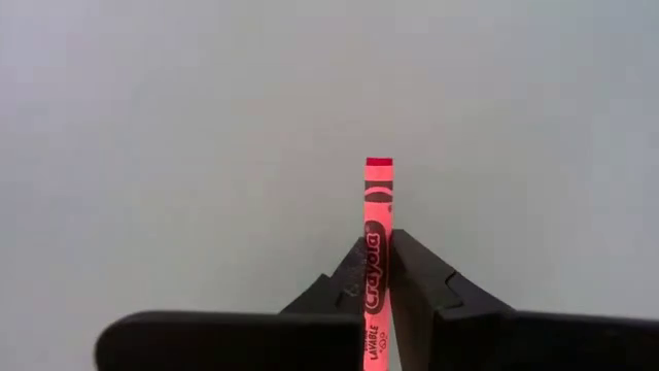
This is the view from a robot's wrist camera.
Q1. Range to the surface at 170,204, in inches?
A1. About 5.6 in.

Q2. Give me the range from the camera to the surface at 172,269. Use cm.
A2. About 13.9 cm.

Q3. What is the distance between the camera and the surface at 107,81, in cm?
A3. About 15.1 cm.

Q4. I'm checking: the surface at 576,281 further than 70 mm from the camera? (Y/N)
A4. Y.

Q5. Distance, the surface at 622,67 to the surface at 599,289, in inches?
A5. About 3.7 in.

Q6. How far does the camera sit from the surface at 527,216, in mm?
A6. About 134 mm.

